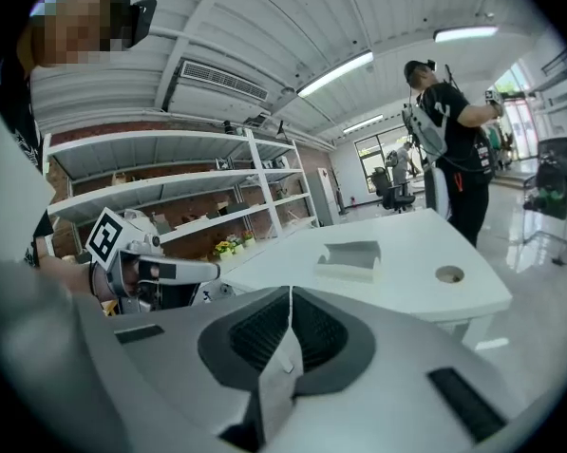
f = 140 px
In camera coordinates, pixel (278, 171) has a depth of 1.9 m.
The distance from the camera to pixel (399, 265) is 0.3 m.
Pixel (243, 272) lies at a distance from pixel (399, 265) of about 0.5 m.
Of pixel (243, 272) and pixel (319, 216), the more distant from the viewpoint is pixel (319, 216).
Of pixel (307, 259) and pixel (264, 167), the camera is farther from pixel (264, 167).
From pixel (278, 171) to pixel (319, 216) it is 1.8 m.
